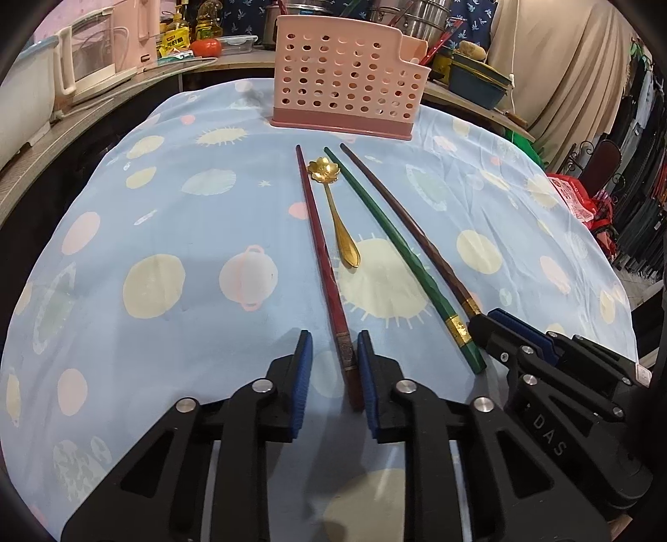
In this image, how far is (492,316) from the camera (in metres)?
0.140

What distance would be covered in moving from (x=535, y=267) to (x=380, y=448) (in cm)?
21.0

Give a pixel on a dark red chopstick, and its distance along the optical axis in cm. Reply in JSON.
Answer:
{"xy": [323, 259], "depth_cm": 15.7}

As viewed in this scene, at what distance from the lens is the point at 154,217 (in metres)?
0.157

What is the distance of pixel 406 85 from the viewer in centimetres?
23.8

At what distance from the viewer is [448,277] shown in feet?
0.535

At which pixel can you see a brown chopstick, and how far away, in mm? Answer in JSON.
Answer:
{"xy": [411, 225], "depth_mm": 188}

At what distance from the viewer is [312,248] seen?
0.163 meters

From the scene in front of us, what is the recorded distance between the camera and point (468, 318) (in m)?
0.148

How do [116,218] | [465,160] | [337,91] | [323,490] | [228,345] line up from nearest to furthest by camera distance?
[323,490] → [228,345] → [116,218] → [337,91] → [465,160]

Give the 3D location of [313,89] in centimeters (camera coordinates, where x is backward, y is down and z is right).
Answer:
(-24.1, -20.7, -2.4)

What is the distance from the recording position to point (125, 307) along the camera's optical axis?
11.4 cm

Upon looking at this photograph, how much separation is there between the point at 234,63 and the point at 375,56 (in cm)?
47.5

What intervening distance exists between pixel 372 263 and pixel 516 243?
162 millimetres

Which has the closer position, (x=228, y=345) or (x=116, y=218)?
(x=228, y=345)

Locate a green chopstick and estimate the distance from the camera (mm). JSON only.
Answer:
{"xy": [399, 246], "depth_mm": 173}

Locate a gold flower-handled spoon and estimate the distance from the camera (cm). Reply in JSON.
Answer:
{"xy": [340, 220], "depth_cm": 18.2}

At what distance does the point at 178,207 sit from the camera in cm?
16.6

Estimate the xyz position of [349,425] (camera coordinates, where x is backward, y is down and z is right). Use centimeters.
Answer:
(-10.3, 7.1, 0.7)

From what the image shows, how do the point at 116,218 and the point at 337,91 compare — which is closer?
the point at 116,218

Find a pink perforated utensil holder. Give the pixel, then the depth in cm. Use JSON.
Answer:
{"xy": [348, 79], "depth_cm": 23.1}

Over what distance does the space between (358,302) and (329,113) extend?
23.9 centimetres
